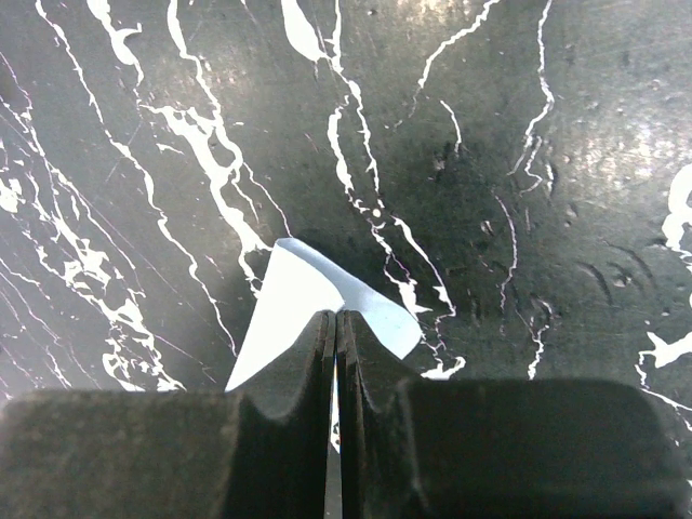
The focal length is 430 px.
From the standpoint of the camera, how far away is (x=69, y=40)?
156 mm

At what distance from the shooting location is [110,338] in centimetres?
24.4

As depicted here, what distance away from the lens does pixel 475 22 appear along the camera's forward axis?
0.113 meters

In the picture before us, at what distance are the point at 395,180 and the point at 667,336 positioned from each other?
10.3 centimetres

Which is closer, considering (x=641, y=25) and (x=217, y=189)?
(x=641, y=25)

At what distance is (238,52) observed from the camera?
13.8cm

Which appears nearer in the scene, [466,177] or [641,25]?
[641,25]

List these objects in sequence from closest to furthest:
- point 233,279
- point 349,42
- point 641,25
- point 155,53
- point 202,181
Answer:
point 641,25 → point 349,42 → point 155,53 → point 202,181 → point 233,279

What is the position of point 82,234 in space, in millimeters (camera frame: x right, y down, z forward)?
(-129, -14, 207)

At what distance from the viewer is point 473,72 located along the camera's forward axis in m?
0.119

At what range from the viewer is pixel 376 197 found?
147mm

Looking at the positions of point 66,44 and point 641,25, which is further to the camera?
point 66,44

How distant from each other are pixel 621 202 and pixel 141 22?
0.539 feet

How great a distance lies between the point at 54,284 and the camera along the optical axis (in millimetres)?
236

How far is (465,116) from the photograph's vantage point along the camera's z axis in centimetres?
12.5

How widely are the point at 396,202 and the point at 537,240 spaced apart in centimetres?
4.7

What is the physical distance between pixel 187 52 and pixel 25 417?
0.138 m

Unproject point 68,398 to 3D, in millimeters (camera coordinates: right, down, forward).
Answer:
(-26, 13, 40)

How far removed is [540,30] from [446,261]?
0.242 feet

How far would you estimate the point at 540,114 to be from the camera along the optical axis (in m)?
0.118

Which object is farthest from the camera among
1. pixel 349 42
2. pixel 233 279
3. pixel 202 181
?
pixel 233 279

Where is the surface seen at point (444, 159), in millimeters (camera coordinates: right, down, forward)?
(31, -33, 133)
